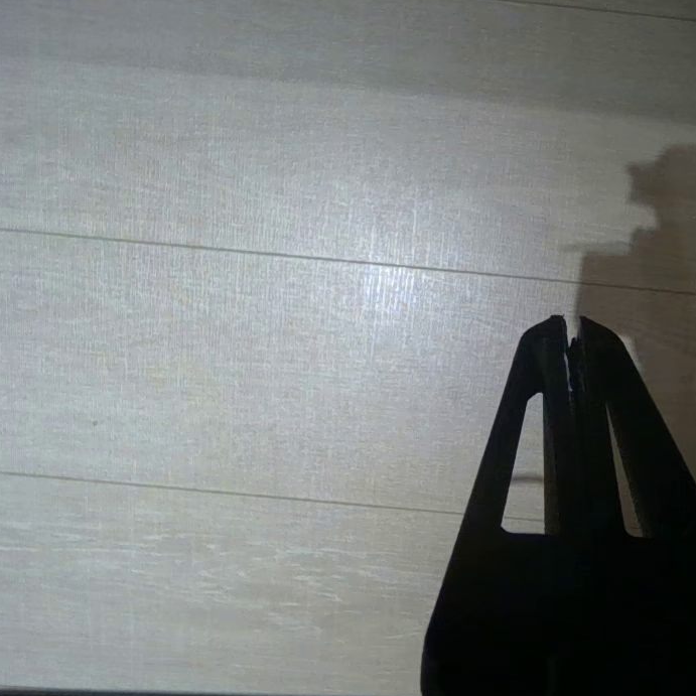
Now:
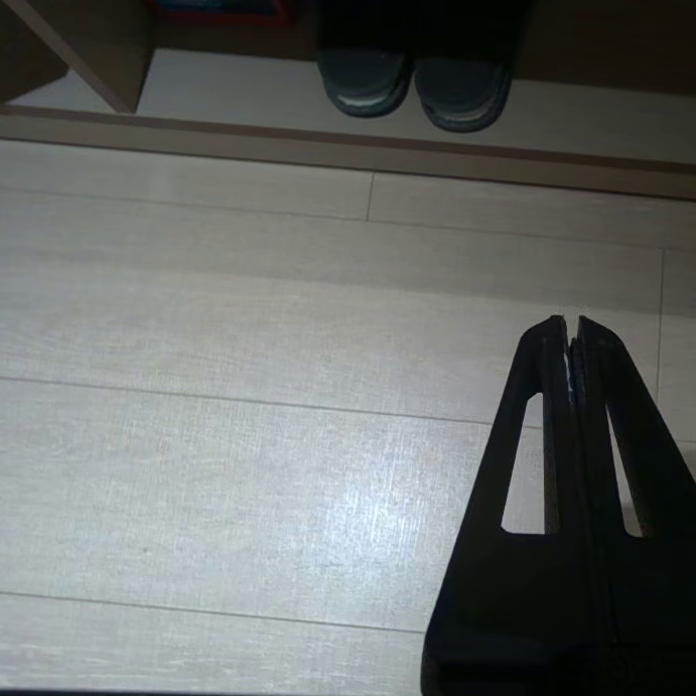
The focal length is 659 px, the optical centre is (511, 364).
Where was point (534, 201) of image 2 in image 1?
out of view
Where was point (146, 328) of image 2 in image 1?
[34, 148]
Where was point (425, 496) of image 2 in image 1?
[415, 362]
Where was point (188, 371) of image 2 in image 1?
[101, 206]
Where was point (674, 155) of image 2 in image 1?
out of view
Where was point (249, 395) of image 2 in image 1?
[184, 238]
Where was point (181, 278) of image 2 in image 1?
[65, 73]
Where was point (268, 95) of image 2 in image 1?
out of view
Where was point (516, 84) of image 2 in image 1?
out of view
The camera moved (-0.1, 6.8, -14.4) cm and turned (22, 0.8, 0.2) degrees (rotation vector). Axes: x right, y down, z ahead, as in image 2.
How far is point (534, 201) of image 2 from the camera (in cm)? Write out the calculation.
Match in image 1: out of view, so can't triangulate
Depth ~ 68.1 cm
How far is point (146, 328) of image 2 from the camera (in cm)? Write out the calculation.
Match in image 1: (34, 148)
Lens distortion: small
Corrected for the turn = (34, 148) rotated by (-22, -0.8, -0.2) degrees = (43, 409)
Shift in x = 43 - 146 = -103 px
Pixels from centre = 43 - 511 = -468 px
Depth = (focal length * move right - pixels from centre * move ahead) / shift = (659 * (-0.1) - (-468) * (-14.4)) / (-103) = (-65.9 - 6739.2) / (-103) = -6805.1 / (-103) = 66.1 cm
